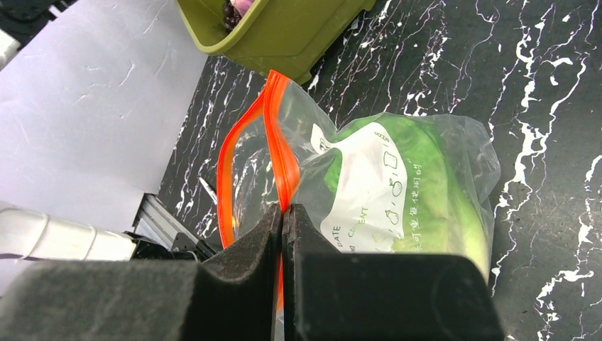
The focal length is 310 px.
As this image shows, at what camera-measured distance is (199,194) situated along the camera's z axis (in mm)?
656

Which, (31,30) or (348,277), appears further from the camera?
(31,30)

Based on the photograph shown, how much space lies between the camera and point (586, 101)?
11.36 inches

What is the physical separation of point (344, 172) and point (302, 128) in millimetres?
35

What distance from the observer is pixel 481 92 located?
348 mm

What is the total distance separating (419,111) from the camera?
0.39 m

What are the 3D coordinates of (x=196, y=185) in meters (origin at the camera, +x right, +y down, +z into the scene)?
(-0.229, 0.025, 0.671)

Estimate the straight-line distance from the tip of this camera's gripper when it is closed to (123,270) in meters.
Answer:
0.12

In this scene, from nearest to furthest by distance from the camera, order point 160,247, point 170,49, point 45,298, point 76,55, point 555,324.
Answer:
point 45,298, point 555,324, point 160,247, point 76,55, point 170,49

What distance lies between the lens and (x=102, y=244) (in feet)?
1.51

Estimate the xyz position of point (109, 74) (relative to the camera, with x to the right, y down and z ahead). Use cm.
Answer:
(-41.7, -21.6, 66.3)

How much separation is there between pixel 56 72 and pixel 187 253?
44.1cm

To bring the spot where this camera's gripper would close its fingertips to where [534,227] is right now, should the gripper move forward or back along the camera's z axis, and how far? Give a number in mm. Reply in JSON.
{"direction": "forward", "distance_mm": 142}

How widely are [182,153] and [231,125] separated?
18.6 cm

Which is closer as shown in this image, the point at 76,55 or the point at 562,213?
the point at 562,213

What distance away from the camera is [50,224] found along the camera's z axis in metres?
0.41

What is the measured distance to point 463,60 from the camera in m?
0.37

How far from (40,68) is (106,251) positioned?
0.40 metres

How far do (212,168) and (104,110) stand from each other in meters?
0.28

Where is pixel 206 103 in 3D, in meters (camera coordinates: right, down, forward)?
(-0.222, -0.165, 0.721)

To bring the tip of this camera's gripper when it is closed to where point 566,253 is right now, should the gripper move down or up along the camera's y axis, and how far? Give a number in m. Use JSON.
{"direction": "down", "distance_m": 0.054}

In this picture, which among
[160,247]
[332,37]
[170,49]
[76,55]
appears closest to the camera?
[332,37]

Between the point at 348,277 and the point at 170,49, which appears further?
the point at 170,49

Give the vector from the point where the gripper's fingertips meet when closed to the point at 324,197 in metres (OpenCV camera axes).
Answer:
(0.021, -0.004, 0.018)

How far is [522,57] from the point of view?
1.081ft

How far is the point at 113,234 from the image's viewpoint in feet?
1.56

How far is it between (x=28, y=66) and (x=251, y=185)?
25.40 inches
